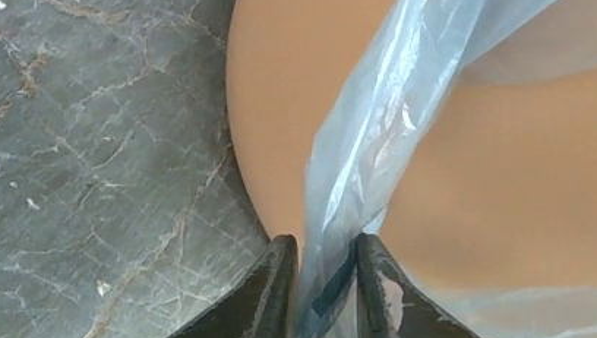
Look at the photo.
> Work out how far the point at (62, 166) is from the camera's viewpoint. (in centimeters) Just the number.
19.5
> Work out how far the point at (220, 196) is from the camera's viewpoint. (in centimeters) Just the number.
22.9
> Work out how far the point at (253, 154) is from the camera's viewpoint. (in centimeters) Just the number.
22.5
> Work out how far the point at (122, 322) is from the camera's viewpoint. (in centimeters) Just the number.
20.1
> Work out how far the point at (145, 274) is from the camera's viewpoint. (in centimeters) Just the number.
20.8
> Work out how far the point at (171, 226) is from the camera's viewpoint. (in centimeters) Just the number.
21.5
